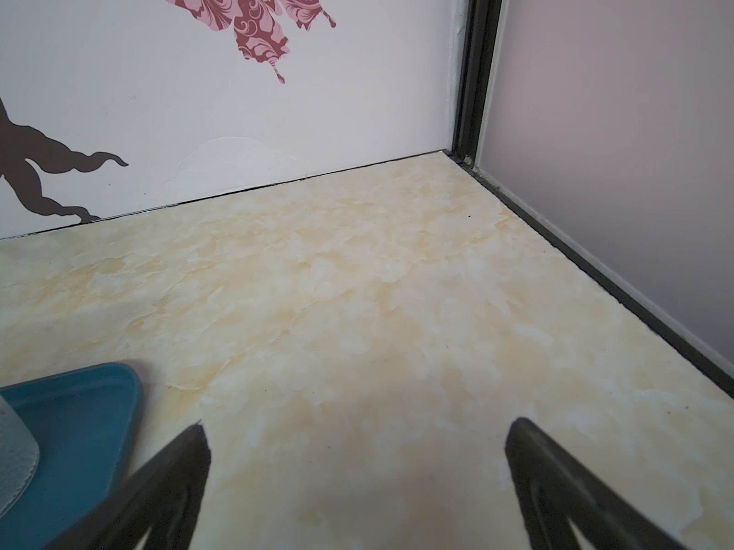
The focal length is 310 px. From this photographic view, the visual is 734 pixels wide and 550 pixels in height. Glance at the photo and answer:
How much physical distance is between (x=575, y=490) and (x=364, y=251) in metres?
0.247

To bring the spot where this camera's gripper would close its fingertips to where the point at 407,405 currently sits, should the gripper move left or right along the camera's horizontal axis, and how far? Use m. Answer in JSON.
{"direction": "right", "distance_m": 0.029}

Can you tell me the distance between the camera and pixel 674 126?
9.67 inches

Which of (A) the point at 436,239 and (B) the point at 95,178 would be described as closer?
(A) the point at 436,239

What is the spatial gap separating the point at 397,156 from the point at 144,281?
375 millimetres

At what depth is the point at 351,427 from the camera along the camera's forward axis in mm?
189

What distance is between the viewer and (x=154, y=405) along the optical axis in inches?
8.06

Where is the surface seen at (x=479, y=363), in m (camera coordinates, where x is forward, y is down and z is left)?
(0.213, 0.055, -0.075)

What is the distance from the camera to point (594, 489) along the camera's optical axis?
68 mm

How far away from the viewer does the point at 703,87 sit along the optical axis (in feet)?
0.737

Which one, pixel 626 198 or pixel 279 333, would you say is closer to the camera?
pixel 279 333

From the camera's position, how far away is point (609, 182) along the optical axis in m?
0.304

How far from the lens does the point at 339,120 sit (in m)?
0.438

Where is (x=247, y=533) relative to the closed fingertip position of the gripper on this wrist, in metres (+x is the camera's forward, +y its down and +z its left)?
(0.059, 0.073, 0.055)

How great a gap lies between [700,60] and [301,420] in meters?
0.362

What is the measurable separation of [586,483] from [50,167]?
56.8cm

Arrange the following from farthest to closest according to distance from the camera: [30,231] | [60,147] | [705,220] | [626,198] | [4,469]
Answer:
[30,231]
[60,147]
[626,198]
[705,220]
[4,469]

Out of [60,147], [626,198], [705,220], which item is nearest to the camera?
[705,220]

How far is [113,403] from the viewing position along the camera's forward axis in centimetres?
20.3

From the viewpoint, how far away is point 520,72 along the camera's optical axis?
14.70 inches

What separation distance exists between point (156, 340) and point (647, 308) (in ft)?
1.398

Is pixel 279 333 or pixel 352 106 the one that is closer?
pixel 279 333

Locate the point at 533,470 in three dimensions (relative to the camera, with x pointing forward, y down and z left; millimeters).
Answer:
(87, 49, -44)

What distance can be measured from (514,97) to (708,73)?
0.646 feet

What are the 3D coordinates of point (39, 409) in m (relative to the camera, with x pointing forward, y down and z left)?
(0.203, 0.084, 0.218)

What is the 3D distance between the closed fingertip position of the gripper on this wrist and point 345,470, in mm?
93

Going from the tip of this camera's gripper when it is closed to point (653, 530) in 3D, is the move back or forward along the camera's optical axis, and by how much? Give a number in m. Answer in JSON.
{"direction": "back", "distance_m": 0.037}
